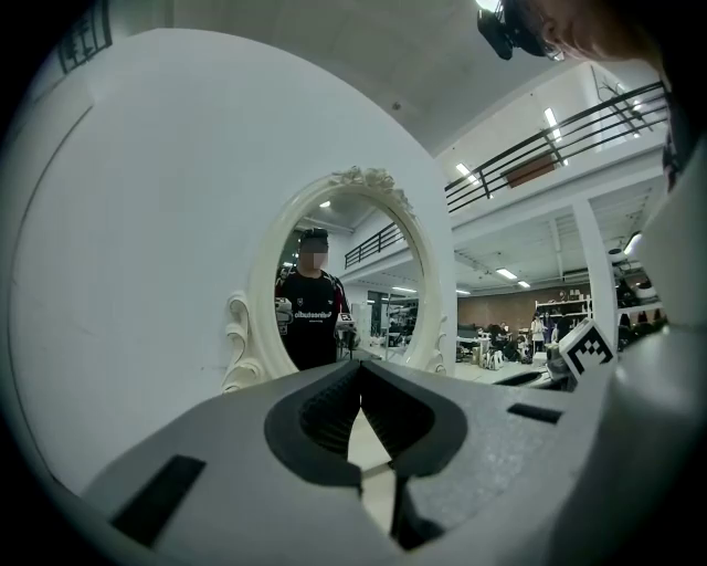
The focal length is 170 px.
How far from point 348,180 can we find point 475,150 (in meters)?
5.486

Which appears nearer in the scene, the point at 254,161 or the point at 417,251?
the point at 254,161

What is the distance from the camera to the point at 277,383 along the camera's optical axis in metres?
0.075

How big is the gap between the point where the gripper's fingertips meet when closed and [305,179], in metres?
0.429

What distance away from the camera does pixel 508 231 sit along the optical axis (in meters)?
2.009

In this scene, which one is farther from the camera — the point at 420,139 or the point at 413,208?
the point at 420,139

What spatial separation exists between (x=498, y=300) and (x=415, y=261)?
263.67 inches

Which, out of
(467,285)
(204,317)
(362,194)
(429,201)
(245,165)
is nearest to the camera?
(204,317)

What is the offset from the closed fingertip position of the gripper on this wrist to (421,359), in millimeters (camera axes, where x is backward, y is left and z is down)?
(-352, -193, 186)

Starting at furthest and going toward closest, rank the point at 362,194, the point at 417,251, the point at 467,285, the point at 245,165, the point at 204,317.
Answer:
the point at 467,285, the point at 417,251, the point at 362,194, the point at 245,165, the point at 204,317

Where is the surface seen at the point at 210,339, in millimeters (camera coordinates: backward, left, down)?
(-265, 293, 118)

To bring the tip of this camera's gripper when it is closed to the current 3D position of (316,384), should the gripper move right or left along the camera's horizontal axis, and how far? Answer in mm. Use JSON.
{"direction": "left", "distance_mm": 28}

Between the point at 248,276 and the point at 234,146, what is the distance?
35.1 cm

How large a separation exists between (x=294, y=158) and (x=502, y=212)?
2.883 metres

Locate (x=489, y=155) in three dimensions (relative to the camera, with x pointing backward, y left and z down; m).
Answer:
(-3.194, -3.720, -3.501)

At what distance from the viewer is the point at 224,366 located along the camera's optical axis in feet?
0.873

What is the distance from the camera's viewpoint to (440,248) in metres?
0.629

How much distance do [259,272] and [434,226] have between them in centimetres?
65.2

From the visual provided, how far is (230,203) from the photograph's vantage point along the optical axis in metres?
0.296

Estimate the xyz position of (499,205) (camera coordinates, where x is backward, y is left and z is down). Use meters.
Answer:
(-1.884, -2.135, -1.133)

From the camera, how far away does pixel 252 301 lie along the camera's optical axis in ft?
0.956

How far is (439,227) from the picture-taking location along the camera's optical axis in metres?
0.656

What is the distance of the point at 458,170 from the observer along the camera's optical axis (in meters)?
4.065

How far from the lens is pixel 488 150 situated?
3090mm

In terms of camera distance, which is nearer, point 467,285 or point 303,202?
point 303,202

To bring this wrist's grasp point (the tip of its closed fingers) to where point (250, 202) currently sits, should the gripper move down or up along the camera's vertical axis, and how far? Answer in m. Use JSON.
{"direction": "up", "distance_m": 0.228}

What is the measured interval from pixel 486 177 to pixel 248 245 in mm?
3810
